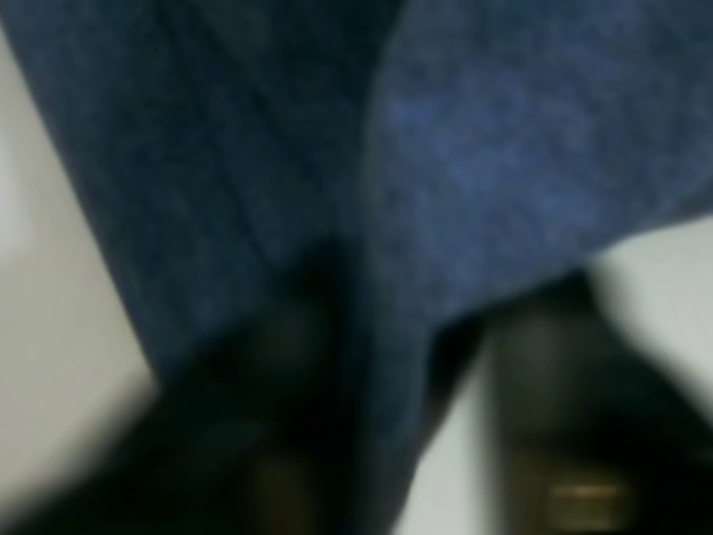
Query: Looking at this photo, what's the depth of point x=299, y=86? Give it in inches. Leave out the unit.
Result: 5.1
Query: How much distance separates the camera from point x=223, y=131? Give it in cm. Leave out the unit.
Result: 13.4
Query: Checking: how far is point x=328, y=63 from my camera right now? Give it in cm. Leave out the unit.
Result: 12.7
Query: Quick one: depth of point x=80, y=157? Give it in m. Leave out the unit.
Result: 0.139
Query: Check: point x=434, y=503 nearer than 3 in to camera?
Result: Nope
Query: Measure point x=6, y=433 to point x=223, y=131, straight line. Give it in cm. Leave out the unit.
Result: 8.3
